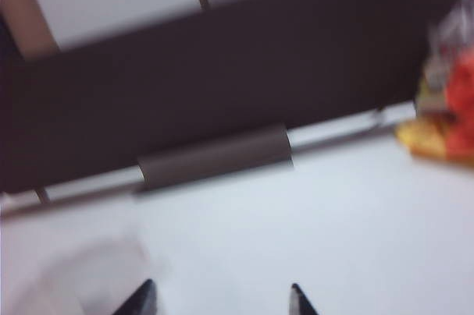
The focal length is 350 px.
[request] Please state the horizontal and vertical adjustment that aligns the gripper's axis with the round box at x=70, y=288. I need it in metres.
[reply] 0.225 m left and 0.303 m down.
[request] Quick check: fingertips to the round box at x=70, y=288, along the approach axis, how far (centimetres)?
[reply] 21.9 cm.
